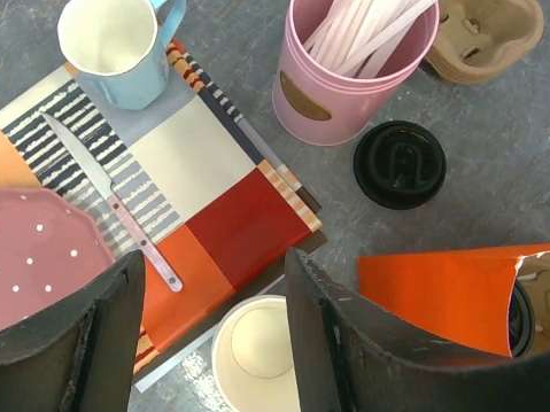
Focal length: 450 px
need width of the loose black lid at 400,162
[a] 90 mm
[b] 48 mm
[a]

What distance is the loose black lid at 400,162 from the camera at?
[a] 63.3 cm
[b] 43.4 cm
[b]

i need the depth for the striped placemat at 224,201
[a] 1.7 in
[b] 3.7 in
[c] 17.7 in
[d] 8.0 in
[c]

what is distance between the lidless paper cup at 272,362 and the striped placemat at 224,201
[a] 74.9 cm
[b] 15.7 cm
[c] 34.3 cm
[b]

